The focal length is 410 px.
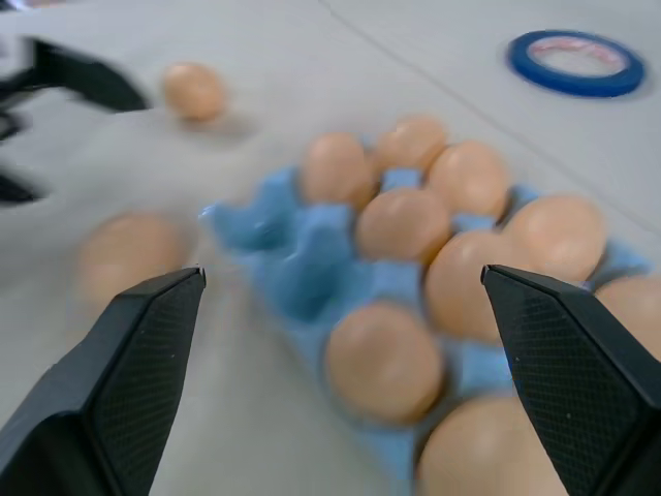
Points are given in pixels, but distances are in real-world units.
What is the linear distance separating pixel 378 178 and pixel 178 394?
16.0 centimetres

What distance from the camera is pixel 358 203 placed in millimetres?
203

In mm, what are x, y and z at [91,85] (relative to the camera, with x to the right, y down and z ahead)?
(-128, -89, 220)

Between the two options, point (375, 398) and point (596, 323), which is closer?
point (596, 323)

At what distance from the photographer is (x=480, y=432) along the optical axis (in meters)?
0.116

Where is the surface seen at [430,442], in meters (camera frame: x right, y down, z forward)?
(0.033, 0.061, 0.126)

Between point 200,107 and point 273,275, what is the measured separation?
17.6 centimetres

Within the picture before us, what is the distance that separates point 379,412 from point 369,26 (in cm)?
41.1

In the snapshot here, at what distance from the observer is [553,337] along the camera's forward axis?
0.074 metres

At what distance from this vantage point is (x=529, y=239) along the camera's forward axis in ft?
0.571

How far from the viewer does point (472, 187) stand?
0.632ft

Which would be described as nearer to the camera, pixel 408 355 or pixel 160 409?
pixel 160 409

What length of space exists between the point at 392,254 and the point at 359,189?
47 mm

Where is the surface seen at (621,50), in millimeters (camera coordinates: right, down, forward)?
(279, -187, 380)

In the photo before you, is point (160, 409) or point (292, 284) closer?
point (160, 409)

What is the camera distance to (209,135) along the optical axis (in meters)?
0.294

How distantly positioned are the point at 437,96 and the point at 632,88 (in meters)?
0.165

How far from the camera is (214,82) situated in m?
0.290

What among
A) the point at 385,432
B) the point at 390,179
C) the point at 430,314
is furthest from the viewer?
the point at 390,179

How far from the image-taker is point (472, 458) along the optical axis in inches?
4.48

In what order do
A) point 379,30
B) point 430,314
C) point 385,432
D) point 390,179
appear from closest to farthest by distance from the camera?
point 385,432 → point 430,314 → point 390,179 → point 379,30

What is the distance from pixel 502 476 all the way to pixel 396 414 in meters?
0.035

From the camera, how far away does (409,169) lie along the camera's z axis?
0.698ft
